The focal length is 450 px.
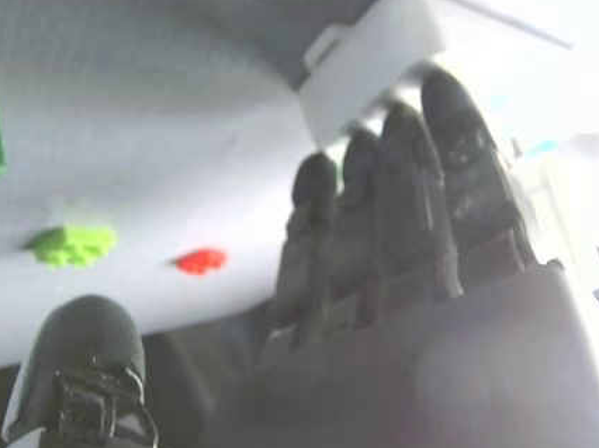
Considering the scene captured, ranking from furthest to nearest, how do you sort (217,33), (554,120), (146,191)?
(554,120)
(146,191)
(217,33)

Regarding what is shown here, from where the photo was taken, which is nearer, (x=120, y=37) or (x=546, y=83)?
(x=120, y=37)

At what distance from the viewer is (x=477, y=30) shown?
212 millimetres

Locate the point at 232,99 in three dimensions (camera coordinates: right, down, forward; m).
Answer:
(-0.029, -0.055, 0.204)

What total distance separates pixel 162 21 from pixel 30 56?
4.2cm

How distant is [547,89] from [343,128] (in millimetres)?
205

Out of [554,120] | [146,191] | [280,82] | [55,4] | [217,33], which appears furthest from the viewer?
[554,120]

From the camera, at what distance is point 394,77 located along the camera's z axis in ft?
0.542

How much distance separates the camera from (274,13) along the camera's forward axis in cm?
16.4

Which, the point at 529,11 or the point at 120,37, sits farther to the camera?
the point at 529,11

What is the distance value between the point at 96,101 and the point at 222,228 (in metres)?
0.201

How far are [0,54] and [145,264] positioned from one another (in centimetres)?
26.6

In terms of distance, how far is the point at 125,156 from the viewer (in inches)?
8.63

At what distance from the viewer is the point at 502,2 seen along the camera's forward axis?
20.0cm

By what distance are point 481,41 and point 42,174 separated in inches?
8.48

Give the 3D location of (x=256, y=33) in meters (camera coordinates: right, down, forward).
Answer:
(-0.015, -0.069, 0.169)

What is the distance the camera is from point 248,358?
2.656 ft

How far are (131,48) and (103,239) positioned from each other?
16.0cm

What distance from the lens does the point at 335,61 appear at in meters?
0.185

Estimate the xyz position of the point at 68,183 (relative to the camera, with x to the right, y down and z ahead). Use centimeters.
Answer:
(-11.1, -1.9, 22.4)

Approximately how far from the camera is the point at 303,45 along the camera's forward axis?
0.185m

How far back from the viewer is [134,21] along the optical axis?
5.76 inches

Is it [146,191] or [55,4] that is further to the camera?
[146,191]
